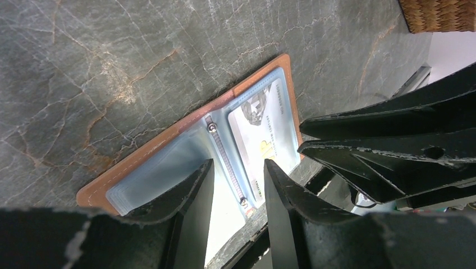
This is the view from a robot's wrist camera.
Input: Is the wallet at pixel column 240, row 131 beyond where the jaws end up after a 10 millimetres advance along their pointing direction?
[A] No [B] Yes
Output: B
